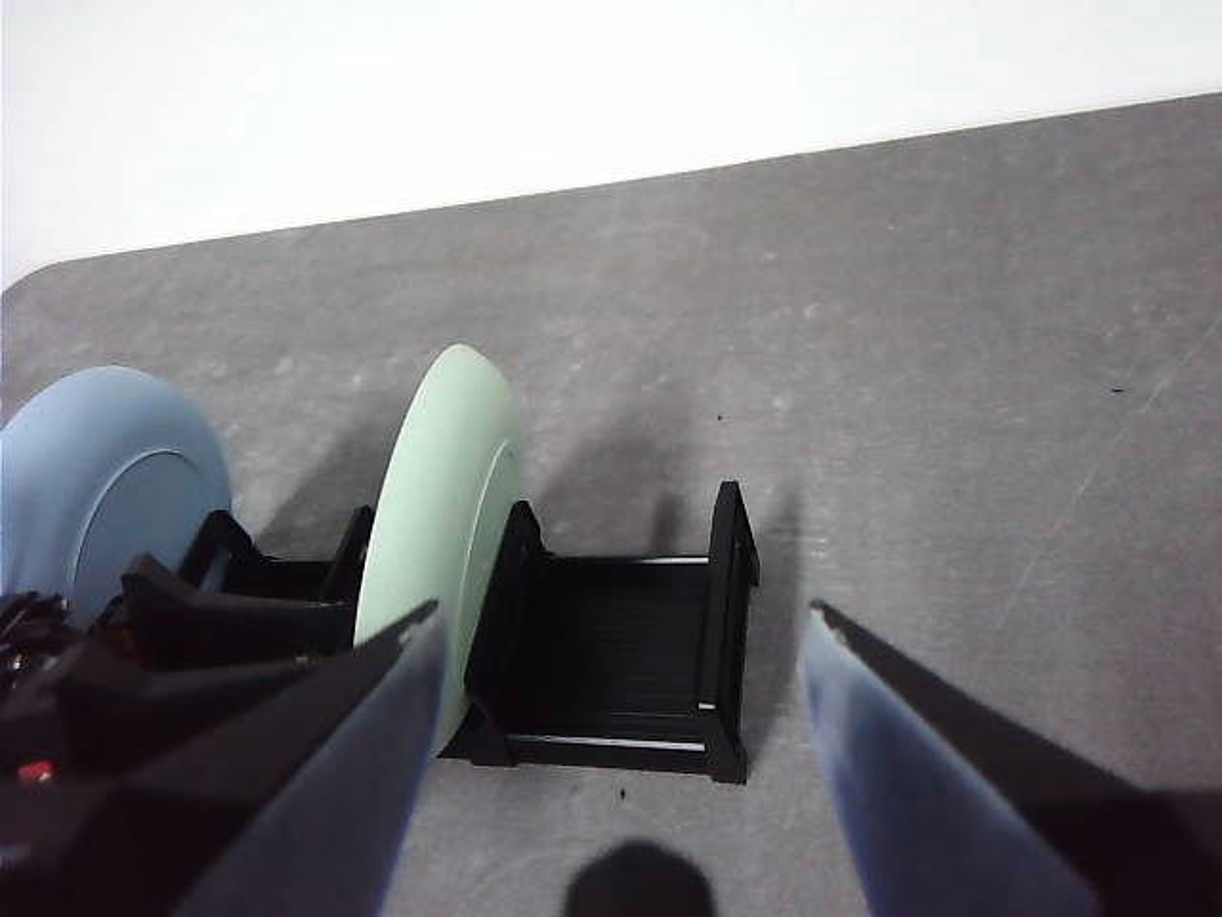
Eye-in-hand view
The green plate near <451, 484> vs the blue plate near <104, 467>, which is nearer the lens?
That's the green plate.
